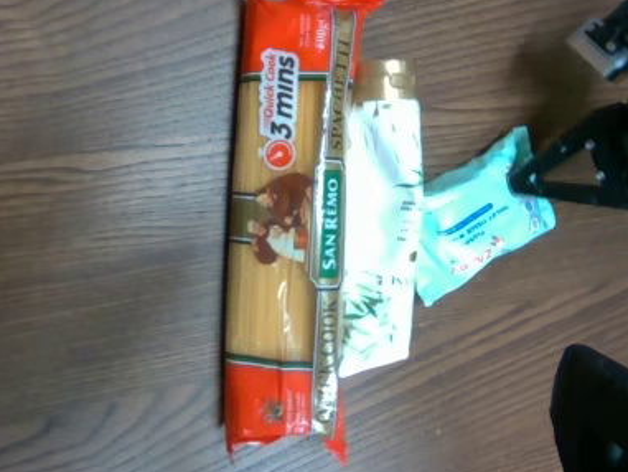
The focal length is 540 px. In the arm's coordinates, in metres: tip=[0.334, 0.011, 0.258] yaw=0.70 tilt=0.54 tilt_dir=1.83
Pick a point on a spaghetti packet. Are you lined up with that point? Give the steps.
Spaghetti packet: pixel (302, 27)
Spot straight below the gripper: (161, 244)
Gap right in the picture: about 0.082 m
Gap up in the picture: about 0.138 m
Picture right, in the arm's axes = (cos(yaw), sin(yaw)) = (cos(0.70), sin(0.70)) = (0.765, 0.644)
Picture up, in the arm's axes = (-sin(yaw), cos(yaw)) = (-0.644, 0.765)
Move = gap right * picture right + gap up * picture up = 0.082 * (0.765, 0.644) + 0.138 * (-0.644, 0.765) = (-0.026, 0.158) m
Target = tip + move = (0.334, 0.011) + (-0.026, 0.158) = (0.308, 0.169) m
Distance to move = sqrt((-0.026)^2 + 0.158^2) = 0.160 m
Lined up (within 0.02 m)? 0.160 >= 0.02, so no
